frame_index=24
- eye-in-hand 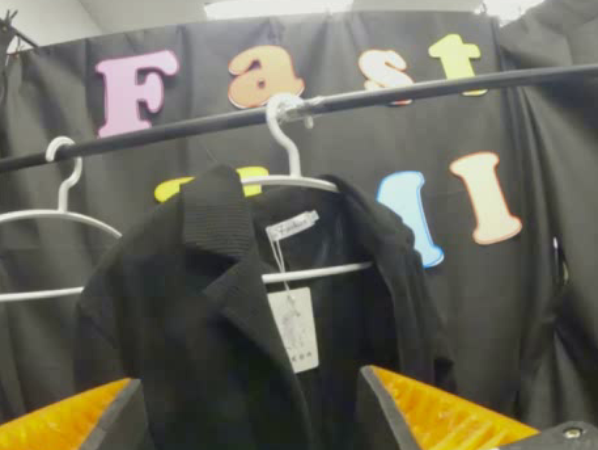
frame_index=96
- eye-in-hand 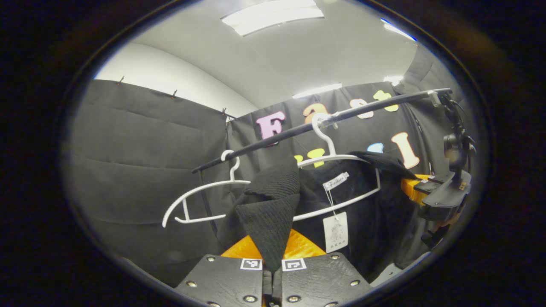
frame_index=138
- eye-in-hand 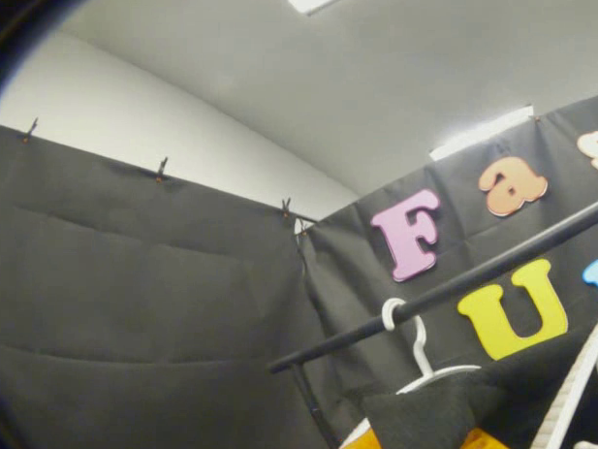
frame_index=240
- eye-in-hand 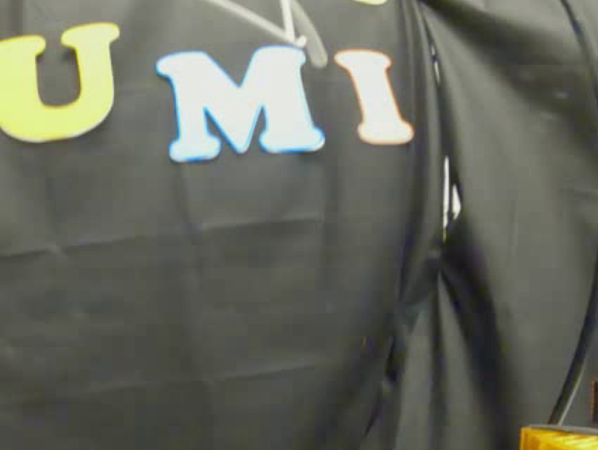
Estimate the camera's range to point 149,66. 32.4in
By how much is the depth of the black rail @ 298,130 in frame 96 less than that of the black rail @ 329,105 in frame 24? 5.8in
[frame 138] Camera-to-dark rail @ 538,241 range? 7.7in
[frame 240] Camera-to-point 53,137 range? 29.9in
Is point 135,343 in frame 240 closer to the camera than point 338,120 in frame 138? yes
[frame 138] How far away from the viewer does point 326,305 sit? 45.1in
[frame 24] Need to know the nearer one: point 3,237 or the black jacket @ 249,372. the black jacket @ 249,372
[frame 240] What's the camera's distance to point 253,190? 35.0in
